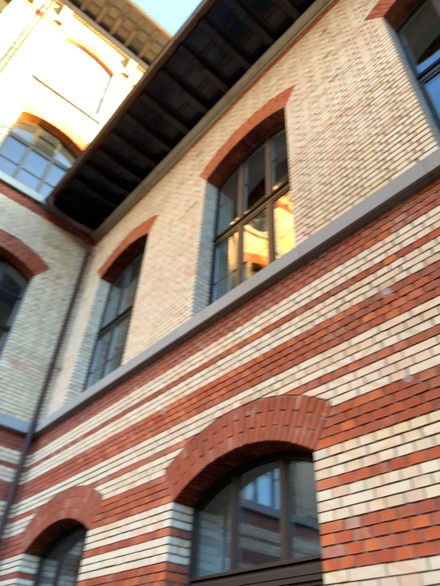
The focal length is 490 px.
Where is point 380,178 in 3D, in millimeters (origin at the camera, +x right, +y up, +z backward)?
(1446, 975, -4387)

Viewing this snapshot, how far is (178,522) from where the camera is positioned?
452 centimetres

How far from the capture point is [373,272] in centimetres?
390

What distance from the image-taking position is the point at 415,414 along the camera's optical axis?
9.99 feet

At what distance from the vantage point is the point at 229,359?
482cm

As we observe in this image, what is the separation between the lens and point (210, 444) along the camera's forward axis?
4.43 metres

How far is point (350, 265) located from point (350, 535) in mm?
2080

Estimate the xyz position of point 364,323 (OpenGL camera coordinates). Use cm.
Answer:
(111, -27, -372)

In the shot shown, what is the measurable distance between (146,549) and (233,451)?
3.96ft

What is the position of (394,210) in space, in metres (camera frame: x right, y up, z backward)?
(1.44, 0.63, -4.03)

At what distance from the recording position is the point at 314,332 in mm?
4109

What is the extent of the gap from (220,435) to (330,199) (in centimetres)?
247

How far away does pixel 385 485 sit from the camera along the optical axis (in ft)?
9.73

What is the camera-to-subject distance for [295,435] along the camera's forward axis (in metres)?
3.71

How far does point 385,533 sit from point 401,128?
11.1ft

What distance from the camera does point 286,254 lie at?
4.88 meters
